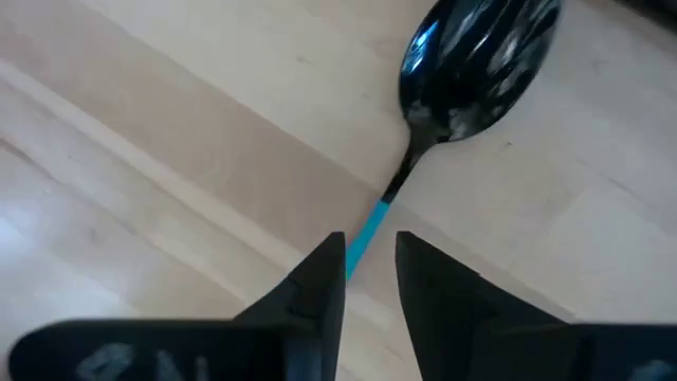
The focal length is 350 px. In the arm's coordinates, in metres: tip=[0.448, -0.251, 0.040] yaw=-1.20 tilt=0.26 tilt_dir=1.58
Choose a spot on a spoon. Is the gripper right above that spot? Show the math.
Spoon: pixel (482, 38)
Going straight down, the gripper lands at: (385, 210)
Error right in the picture ≈ 0.030 m
Error up in the picture ≈ 0.064 m
Picture right, in the arm's axes = (cos(yaw), sin(yaw)) = (cos(-1.20), sin(-1.20)) = (0.362, -0.932)
Picture up, in the arm's axes = (-sin(yaw), cos(yaw)) = (0.932, 0.362)
Move = error right · picture right + error up · picture up = 0.030 · (0.362, -0.932) + 0.064 · (0.932, 0.362) = (0.071, -0.005) m
New position = tip + move = (0.448, -0.251) + (0.071, -0.005) = (0.519, -0.256) m
Length of the move = √(0.071² + (-0.005)²) = 0.071 m
Lined up (within 0.02 m)? 0.071 ≥ 0.02, so no
